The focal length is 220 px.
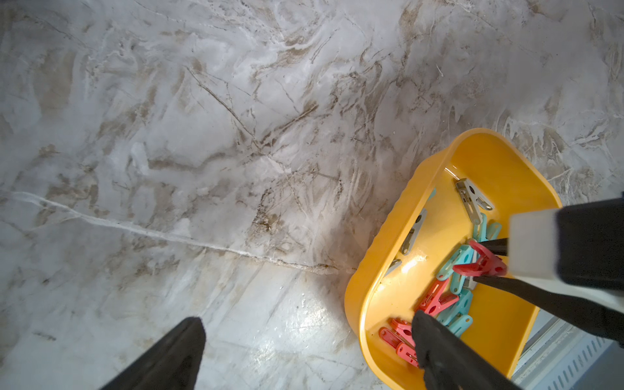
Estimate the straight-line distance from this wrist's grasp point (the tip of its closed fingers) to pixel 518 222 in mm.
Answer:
115

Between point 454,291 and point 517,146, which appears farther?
point 517,146

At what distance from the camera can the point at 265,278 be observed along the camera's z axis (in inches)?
8.67

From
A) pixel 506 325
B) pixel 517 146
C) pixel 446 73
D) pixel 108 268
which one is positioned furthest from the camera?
pixel 517 146

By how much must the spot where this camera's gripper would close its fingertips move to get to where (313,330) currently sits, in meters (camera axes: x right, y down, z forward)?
(0.004, 0.075, 0.132)

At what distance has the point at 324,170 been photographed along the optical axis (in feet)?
0.792

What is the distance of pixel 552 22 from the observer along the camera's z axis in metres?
0.339

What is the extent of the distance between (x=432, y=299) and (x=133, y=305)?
0.994 ft

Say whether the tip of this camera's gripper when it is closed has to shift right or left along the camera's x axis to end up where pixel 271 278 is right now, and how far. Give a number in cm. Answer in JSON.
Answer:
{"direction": "left", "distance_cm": 3.8}

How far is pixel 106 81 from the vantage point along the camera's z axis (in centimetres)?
20.0

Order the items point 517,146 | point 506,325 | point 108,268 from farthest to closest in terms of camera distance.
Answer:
point 517,146 → point 506,325 → point 108,268

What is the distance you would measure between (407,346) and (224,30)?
0.369 m

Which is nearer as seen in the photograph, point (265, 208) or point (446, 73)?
point (265, 208)

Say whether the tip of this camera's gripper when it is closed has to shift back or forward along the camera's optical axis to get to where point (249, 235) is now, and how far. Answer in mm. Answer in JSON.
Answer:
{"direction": "forward", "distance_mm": 124}

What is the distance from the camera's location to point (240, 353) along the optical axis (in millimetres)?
211

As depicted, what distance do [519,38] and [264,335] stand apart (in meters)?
0.507

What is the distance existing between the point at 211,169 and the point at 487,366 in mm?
224

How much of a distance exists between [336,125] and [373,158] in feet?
0.182

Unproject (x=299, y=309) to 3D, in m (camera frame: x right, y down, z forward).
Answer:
(-0.010, 0.105, 0.226)

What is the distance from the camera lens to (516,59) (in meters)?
0.318

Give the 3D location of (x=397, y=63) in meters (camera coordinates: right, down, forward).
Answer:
(0.109, -0.159, 0.271)

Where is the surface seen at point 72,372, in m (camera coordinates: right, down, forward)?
(-0.197, 0.134, 0.181)

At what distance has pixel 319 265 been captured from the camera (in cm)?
23.3

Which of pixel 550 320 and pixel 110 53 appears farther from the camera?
pixel 550 320

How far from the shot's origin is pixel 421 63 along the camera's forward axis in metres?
0.279

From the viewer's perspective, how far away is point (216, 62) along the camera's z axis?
223 mm

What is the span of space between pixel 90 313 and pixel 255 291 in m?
0.138
